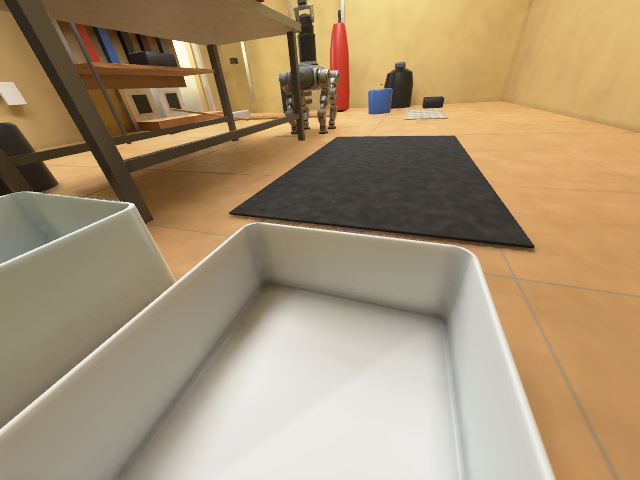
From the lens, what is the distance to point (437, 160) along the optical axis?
1267 mm

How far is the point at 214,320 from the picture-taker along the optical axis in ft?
1.313

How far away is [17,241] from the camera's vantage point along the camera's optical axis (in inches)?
22.70

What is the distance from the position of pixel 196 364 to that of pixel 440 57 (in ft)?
17.919

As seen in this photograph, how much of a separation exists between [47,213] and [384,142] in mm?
1781

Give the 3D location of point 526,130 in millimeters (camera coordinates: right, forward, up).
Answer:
(1650, 1850, 875)

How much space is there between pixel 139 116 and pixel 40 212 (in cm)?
468.1

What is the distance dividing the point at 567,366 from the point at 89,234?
0.789 m

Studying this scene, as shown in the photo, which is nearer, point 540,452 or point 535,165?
point 540,452

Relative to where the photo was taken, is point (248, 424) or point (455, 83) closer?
point (248, 424)

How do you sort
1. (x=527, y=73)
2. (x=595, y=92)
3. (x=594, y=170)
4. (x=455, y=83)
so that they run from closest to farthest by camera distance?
(x=594, y=170)
(x=595, y=92)
(x=527, y=73)
(x=455, y=83)

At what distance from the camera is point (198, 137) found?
2708 mm

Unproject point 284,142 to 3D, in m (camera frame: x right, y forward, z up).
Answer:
(-0.320, 2.090, 0.880)

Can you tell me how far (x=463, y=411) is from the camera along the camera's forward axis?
0.287 m

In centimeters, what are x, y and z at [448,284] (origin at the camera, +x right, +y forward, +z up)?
(21.5, 38.8, -7.5)

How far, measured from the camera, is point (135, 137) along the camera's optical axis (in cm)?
147.0

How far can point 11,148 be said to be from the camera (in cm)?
115.8

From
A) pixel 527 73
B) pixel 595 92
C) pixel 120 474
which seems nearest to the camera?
pixel 120 474

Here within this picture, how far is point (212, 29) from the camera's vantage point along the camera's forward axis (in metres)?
1.499

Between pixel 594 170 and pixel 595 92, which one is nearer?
pixel 594 170

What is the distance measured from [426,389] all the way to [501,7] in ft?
18.174

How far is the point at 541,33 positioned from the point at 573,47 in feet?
3.421

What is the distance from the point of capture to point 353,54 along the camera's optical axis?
438.1 cm
